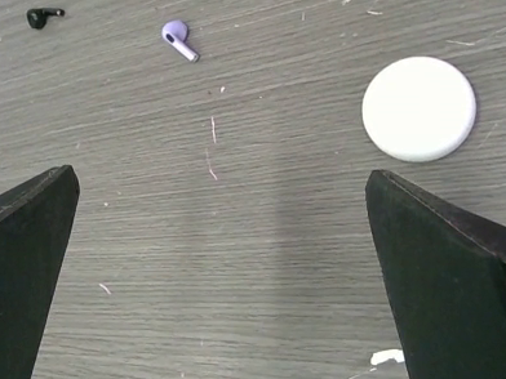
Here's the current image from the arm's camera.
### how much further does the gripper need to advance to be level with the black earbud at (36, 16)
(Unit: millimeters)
233 mm ahead.

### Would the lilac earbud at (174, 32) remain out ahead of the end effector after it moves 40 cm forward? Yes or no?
No

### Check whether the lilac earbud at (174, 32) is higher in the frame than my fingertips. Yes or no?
Yes.

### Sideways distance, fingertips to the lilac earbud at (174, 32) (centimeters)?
3.1 cm left, approximately.

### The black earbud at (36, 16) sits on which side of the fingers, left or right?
Left, I think.

